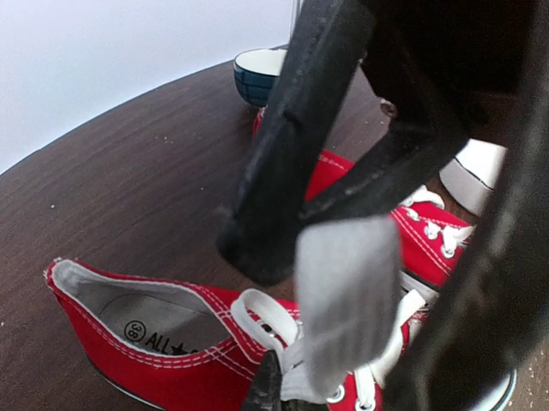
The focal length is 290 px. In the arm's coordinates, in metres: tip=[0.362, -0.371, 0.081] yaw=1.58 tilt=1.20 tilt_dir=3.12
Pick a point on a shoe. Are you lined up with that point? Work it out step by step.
Shoe: at (166, 342)
Going straight down, the gripper lands at: (285, 363)
Gap right in the picture ≈ -0.061 m
Gap up in the picture ≈ 0.020 m
Picture right, in the arm's axes = (cos(yaw), sin(yaw)) = (cos(1.58), sin(1.58)) = (-0.009, 1.000)
Picture up, in the arm's axes = (-sin(yaw), cos(yaw)) = (-1.000, -0.009)
Move = gap right * picture right + gap up * picture up = -0.061 * (-0.009, 1.000) + 0.020 * (-1.000, -0.009) = (-0.019, -0.061) m
New position = tip + move = (0.362, -0.371) + (-0.019, -0.061) = (0.343, -0.432) m
Length of the move = sqrt((-0.019)^2 + (-0.061)^2) = 0.064 m
Lined up (within 0.02 m)? 0.064 >= 0.02, so no
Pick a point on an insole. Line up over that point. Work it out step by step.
Insole: at (159, 325)
Going straight down, the gripper lands at: (285, 363)
Gap right in the picture ≈ -0.067 m
Gap up in the picture ≈ 0.028 m
Picture right, in the arm's axes = (cos(yaw), sin(yaw)) = (cos(1.58), sin(1.58)) = (-0.009, 1.000)
Picture up, in the arm's axes = (-sin(yaw), cos(yaw)) = (-1.000, -0.009)
Move = gap right * picture right + gap up * picture up = -0.067 * (-0.009, 1.000) + 0.028 * (-1.000, -0.009) = (-0.027, -0.067) m
New position = tip + move = (0.362, -0.371) + (-0.027, -0.067) = (0.335, -0.438) m
Length of the move = sqrt((-0.027)^2 + (-0.067)^2) = 0.072 m
Already lined up (within 0.02 m)? 0.072 >= 0.02, so no
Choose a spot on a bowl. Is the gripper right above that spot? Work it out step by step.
Bowl: at (268, 63)
Going straight down, the gripper lands at: (285, 363)
Gap right in the picture ≈ -0.022 m
Gap up in the picture ≈ 0.363 m
Picture right, in the arm's axes = (cos(yaw), sin(yaw)) = (cos(1.58), sin(1.58)) = (-0.009, 1.000)
Picture up, in the arm's axes = (-sin(yaw), cos(yaw)) = (-1.000, -0.009)
Move = gap right * picture right + gap up * picture up = -0.022 * (-0.009, 1.000) + 0.363 * (-1.000, -0.009) = (-0.363, -0.025) m
New position = tip + move = (0.362, -0.371) + (-0.363, -0.025) = (-0.001, -0.396) m
Length of the move = sqrt((-0.363)^2 + (-0.025)^2) = 0.364 m
Lined up (within 0.02 m)? 0.364 >= 0.02, so no
